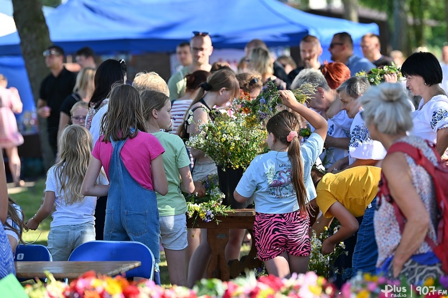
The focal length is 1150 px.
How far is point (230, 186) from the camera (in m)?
7.879
